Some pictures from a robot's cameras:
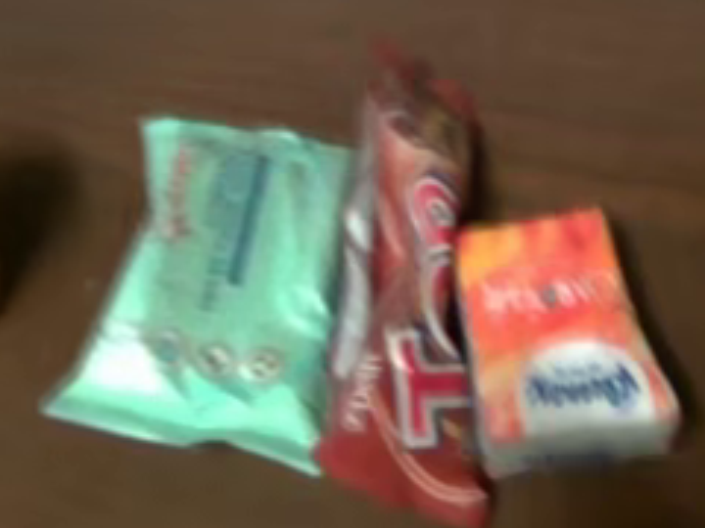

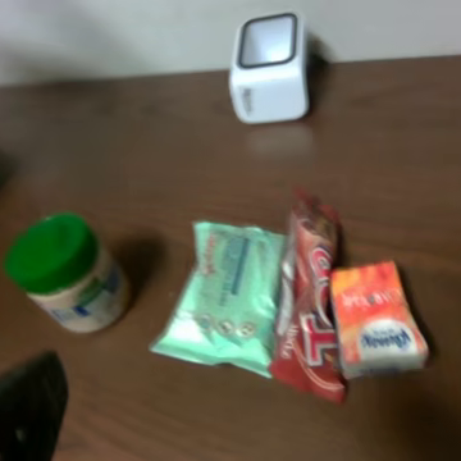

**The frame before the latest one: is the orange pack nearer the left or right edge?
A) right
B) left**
A

